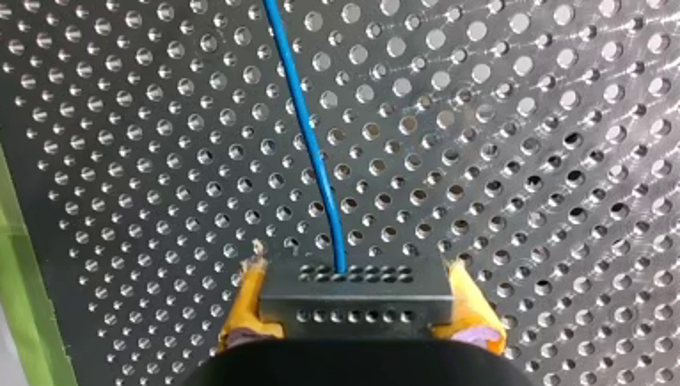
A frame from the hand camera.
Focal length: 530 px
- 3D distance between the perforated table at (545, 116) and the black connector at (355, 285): 19cm
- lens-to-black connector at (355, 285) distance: 11cm
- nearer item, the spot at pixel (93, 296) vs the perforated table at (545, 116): the perforated table at (545, 116)
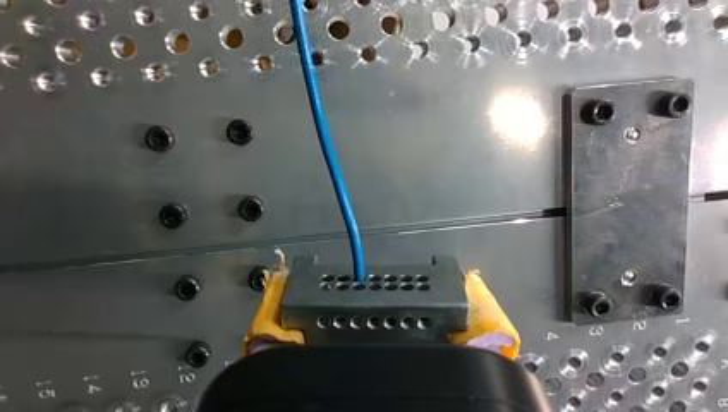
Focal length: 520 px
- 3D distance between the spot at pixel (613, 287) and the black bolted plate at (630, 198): 4cm
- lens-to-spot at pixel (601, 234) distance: 22cm
